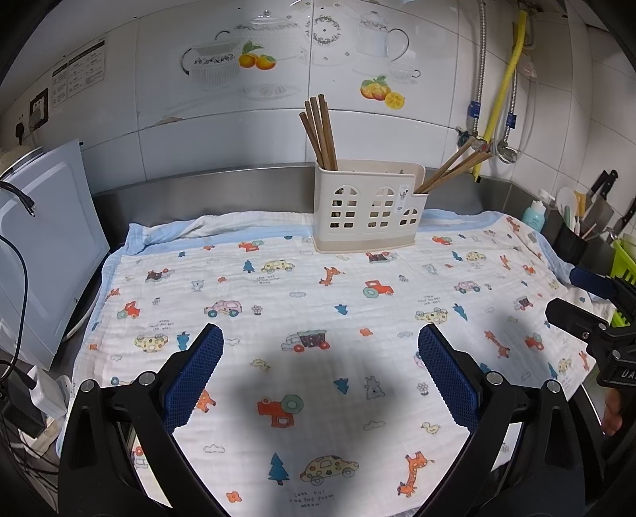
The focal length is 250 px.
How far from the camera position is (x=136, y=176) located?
0.372 m

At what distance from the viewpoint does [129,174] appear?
365mm

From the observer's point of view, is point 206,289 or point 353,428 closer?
point 353,428

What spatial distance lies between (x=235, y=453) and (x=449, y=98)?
2.303 feet

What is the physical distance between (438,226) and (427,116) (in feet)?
0.829

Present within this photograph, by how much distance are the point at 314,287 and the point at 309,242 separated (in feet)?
0.372

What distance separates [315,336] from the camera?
10.95 inches

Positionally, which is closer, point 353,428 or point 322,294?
point 353,428

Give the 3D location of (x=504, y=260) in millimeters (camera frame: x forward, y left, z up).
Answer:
(422, -396, -6)

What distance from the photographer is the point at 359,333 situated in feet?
0.932

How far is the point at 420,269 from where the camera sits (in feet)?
1.276

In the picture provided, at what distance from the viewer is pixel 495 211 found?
562 millimetres

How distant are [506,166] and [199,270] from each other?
0.845 metres

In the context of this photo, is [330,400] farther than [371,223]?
No

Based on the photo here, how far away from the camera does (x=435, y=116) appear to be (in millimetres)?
439

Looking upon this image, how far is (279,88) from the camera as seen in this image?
1.169 feet

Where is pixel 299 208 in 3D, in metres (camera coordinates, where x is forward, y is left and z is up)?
(0.477, 0.043, 0.096)
